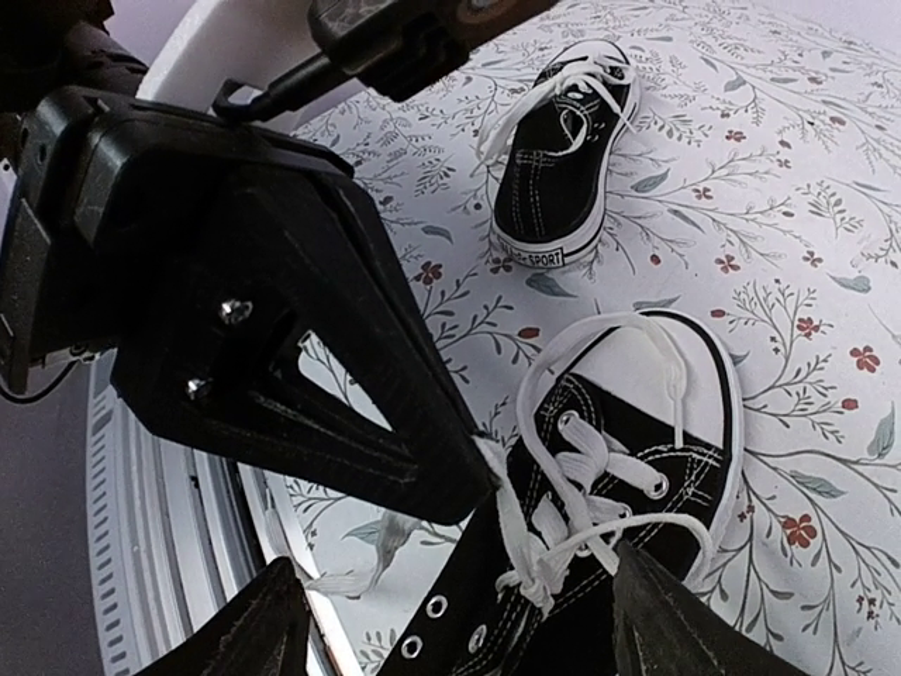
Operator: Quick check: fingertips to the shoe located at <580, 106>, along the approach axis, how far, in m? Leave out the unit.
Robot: 0.231
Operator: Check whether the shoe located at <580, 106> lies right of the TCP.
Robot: yes
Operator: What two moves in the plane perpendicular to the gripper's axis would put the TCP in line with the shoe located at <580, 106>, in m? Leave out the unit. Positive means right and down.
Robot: 0.077, -0.101
